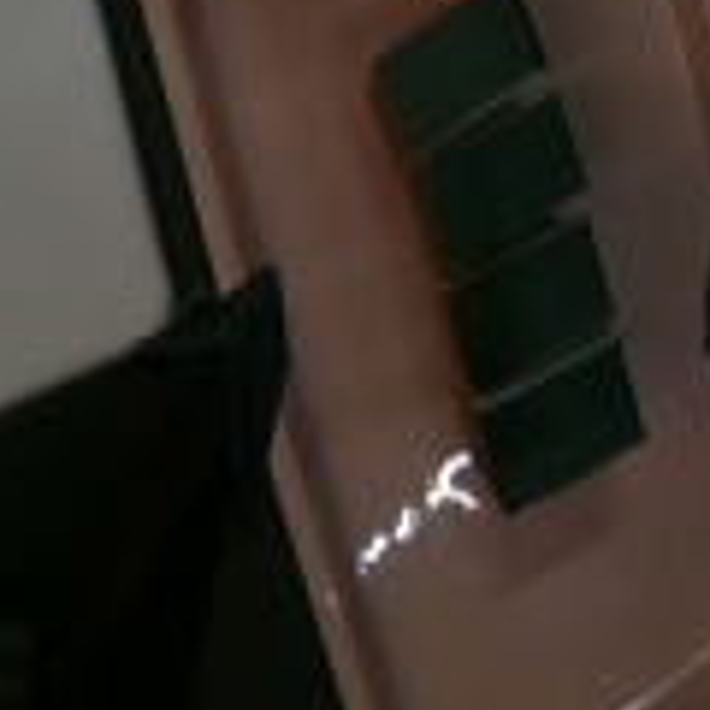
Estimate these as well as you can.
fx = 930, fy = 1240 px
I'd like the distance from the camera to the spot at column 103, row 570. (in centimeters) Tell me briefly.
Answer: Depth: 8.9 cm.
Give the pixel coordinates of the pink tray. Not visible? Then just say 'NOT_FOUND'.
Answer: column 316, row 38
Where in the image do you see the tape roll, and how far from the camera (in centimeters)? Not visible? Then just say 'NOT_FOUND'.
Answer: NOT_FOUND
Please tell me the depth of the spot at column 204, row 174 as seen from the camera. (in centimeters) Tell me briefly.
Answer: 22.9 cm, roughly.
